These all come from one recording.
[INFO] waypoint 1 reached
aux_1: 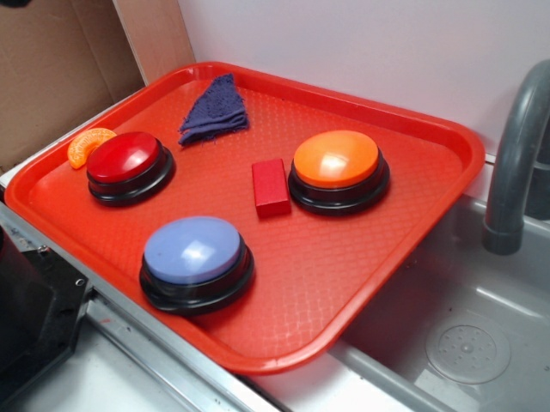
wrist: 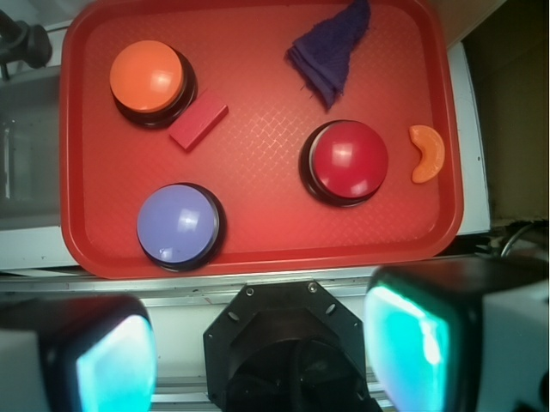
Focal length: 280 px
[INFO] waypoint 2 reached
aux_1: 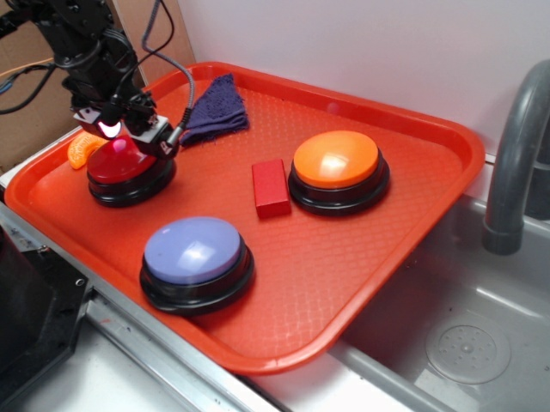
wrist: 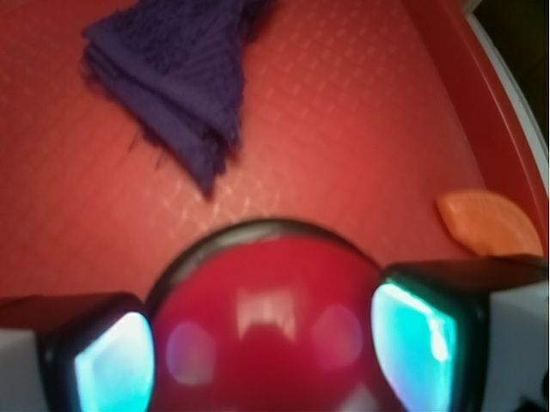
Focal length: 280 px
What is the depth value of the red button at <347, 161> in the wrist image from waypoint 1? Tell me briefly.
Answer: Roughly 26.2 cm from the viewpoint.
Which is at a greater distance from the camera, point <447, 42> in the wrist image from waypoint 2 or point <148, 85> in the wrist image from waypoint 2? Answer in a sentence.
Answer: I think point <447, 42> in the wrist image from waypoint 2.
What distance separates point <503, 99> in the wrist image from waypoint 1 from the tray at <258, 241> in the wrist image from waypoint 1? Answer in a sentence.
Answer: It comes to 30.9 cm.
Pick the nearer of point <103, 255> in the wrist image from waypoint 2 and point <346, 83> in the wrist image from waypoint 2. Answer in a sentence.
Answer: That would be point <103, 255> in the wrist image from waypoint 2.
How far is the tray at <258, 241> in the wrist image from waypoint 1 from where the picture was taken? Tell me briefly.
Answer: Maybe 29.3 cm.
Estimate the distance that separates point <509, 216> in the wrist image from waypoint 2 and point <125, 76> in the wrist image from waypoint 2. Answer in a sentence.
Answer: I get 15.6 cm.
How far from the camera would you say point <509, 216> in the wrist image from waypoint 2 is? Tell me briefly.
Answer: Depth: 10.3 cm.
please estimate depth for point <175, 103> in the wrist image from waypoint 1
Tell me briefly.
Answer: Looks like 27.3 cm.
